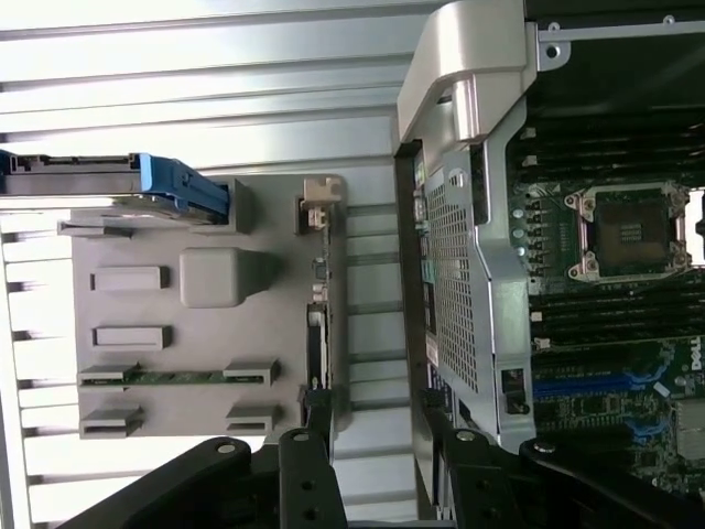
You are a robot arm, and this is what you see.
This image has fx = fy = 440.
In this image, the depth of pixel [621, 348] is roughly 337 mm.
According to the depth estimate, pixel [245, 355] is 348 mm from the camera.
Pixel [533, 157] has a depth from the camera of 311 mm.
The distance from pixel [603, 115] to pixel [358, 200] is 198 mm.
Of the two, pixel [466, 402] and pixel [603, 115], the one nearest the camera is pixel [466, 402].
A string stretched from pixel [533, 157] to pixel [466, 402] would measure 185 mm.
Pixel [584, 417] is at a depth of 341 mm.
